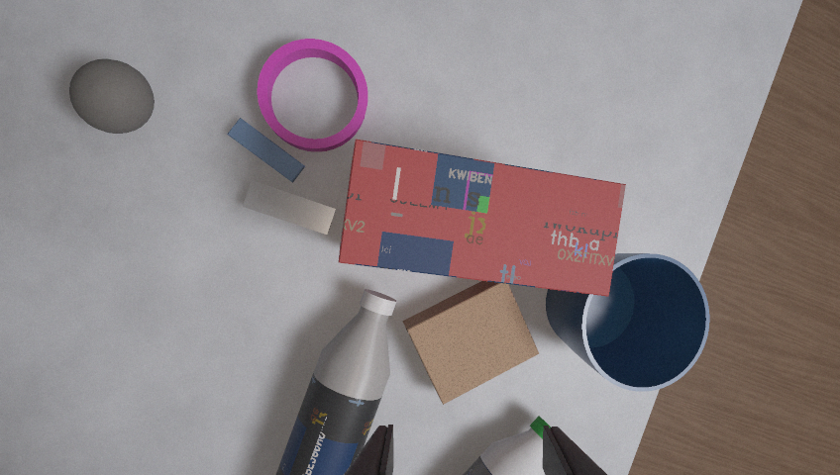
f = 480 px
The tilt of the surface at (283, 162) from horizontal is 0 degrees.
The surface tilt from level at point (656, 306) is 83 degrees.
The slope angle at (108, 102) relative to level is 25 degrees.
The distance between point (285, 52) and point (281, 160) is 90 mm.
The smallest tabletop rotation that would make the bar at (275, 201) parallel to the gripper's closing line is 19 degrees.
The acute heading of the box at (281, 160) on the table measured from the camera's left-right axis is 37 degrees.
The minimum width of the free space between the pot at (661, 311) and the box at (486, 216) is 15 mm.
